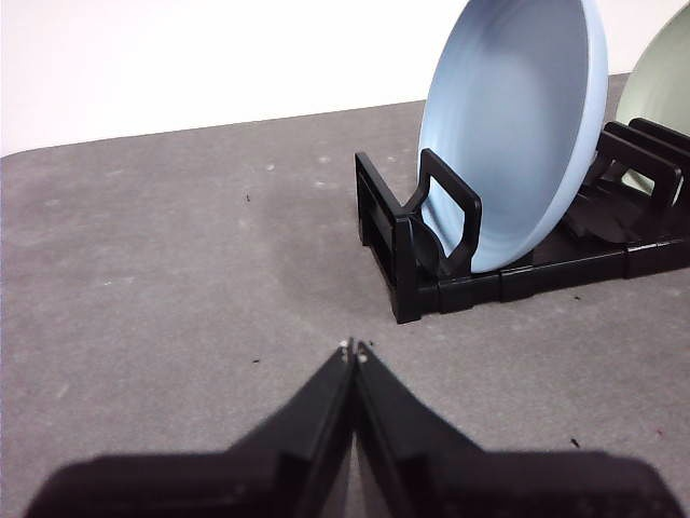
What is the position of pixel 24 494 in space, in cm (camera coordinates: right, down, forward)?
(-16.2, 11.6, 24.0)

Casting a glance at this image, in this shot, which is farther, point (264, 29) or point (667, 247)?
point (264, 29)

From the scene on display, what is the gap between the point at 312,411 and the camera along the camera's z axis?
0.299ft

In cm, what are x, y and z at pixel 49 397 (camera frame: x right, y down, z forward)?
(-18.1, 8.2, 29.2)

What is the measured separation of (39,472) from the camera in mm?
250

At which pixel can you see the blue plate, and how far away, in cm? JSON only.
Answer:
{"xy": [512, 120], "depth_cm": 33.7}

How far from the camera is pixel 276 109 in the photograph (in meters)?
0.75

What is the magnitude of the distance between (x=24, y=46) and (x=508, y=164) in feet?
2.15

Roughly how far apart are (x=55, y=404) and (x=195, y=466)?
0.29 m

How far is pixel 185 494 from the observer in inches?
2.04

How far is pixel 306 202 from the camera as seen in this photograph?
492mm

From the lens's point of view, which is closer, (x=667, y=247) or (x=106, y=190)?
(x=667, y=247)

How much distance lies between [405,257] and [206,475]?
0.845 ft

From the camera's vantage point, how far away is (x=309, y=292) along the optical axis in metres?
0.36

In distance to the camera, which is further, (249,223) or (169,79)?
(169,79)

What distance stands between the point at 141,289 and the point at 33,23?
48.3cm

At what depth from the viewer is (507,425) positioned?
255mm

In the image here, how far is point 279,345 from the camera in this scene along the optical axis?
0.32 m
